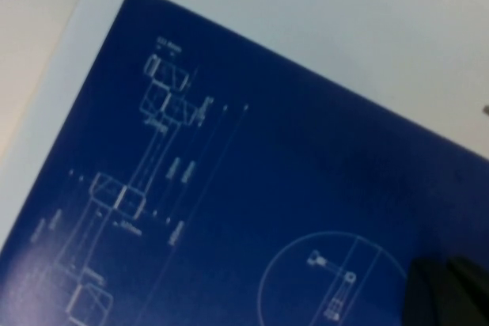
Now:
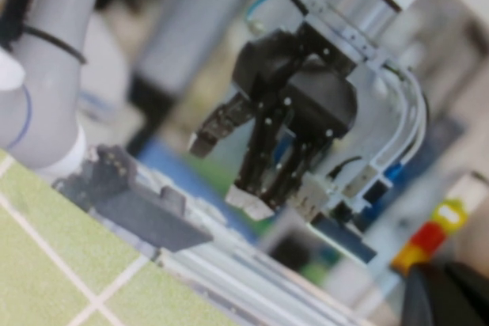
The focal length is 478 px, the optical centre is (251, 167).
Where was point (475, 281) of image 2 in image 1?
on the gripper
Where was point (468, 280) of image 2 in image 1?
on the gripper
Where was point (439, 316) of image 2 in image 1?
on the gripper
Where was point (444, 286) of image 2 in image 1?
on the gripper
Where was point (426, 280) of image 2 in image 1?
on the gripper
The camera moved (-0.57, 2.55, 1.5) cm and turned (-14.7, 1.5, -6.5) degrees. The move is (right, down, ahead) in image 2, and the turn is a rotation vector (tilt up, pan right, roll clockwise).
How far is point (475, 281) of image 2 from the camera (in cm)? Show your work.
Same point in image 1: it moves with the camera, so can't triangulate
Depth by eye ≈ 10.3 cm
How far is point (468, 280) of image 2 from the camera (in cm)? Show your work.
Same point in image 1: it moves with the camera, so can't triangulate
Depth by eye ≈ 10.3 cm
